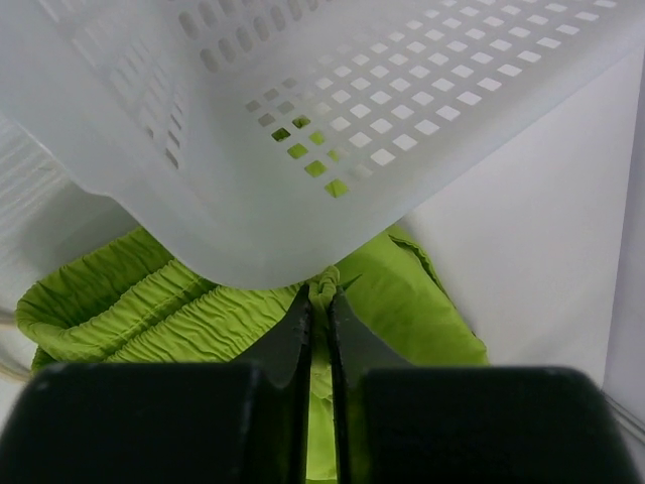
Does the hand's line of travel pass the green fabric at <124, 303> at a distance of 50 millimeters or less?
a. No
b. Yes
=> a
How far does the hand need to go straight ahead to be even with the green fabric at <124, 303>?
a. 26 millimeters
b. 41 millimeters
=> a
